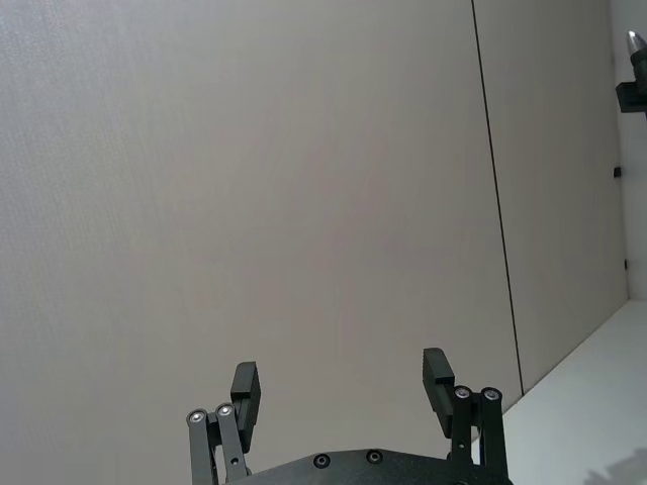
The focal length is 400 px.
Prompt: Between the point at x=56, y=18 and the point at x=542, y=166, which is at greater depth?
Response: That's the point at x=542, y=166.

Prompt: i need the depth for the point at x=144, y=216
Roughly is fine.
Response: It's 11 in away.

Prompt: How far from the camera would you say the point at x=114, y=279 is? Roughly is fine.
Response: It's 10 in away.

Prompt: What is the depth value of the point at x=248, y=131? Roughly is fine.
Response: 12 in, roughly.

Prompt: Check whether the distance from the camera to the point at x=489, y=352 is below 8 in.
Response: no

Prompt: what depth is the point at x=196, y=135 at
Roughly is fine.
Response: Around 11 in.

